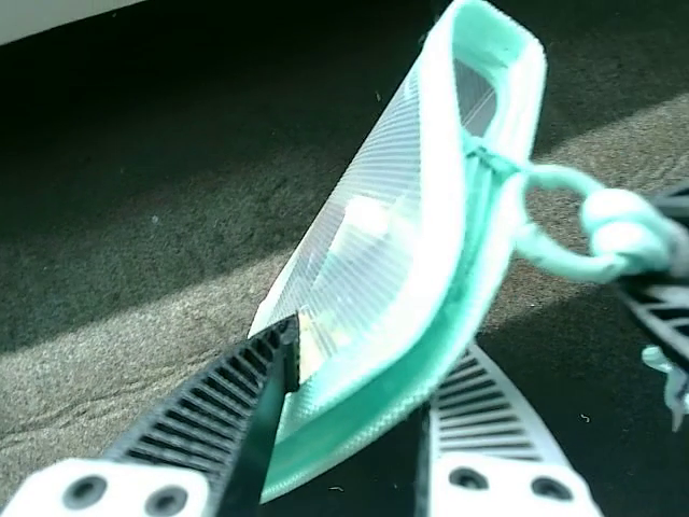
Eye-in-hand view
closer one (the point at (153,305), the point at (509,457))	point at (509,457)
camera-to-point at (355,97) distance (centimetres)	37.4
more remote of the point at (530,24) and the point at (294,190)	point at (530,24)
